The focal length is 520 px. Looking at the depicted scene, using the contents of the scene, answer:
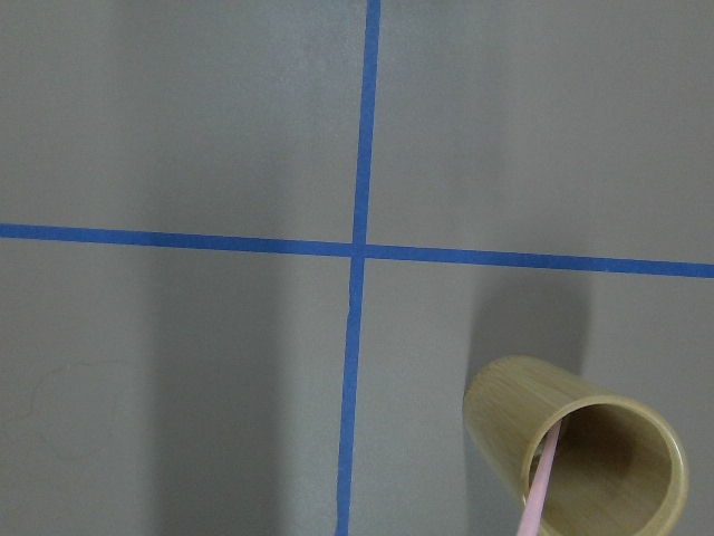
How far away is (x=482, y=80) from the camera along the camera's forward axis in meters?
0.372

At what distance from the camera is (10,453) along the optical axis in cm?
36.9

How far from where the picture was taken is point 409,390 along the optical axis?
37.2cm

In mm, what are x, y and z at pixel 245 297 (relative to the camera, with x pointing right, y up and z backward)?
(-81, -22, -370)

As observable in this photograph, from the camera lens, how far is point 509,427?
27.7 centimetres

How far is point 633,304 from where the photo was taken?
0.374 metres

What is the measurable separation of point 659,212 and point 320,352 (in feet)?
0.872

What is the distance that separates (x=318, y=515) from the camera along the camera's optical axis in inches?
14.60

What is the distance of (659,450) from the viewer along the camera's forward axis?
0.850 feet

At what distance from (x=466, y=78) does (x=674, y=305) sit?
0.223m

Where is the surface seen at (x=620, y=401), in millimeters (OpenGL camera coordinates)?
(126, -65, -247)

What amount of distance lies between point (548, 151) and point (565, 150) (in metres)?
0.012

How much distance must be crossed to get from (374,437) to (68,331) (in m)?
0.232

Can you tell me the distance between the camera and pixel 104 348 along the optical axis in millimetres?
369

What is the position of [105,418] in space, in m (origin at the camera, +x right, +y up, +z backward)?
(-0.181, -0.109, -0.369)

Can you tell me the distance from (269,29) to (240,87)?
1.83 inches

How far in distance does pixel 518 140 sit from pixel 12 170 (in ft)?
1.191

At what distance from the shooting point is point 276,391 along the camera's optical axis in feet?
1.216
